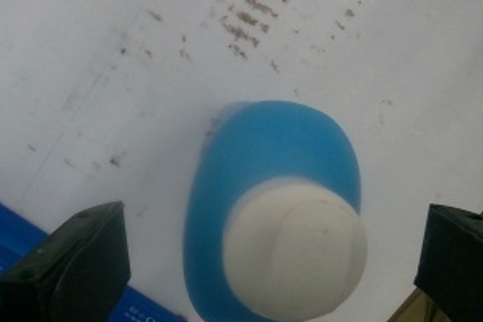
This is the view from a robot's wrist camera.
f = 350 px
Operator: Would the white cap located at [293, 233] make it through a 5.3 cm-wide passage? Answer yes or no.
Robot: Yes
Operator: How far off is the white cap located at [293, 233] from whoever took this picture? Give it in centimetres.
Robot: 6.9 cm
